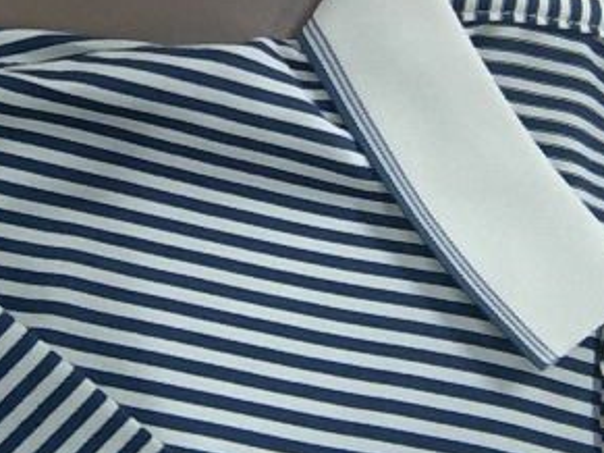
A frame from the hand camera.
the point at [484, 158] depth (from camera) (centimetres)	25.0
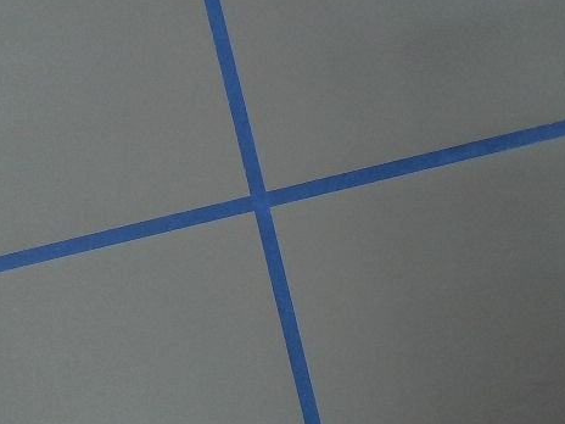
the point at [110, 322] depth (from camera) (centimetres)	36.3
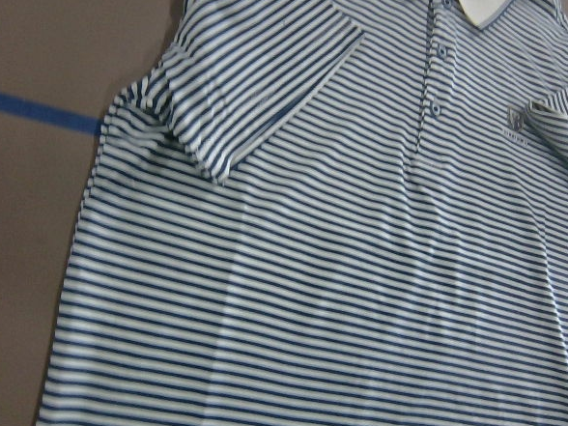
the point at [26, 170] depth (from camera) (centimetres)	22.6
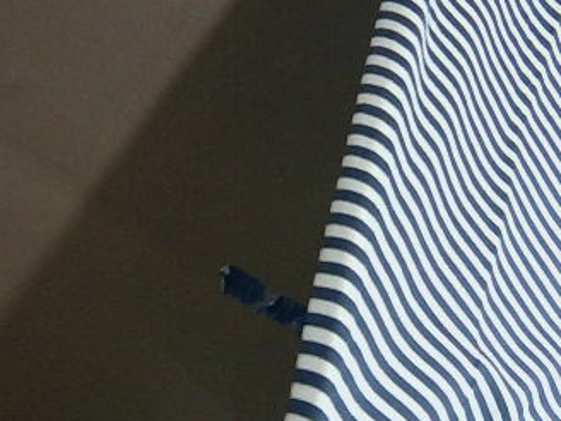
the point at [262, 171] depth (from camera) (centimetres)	29.0
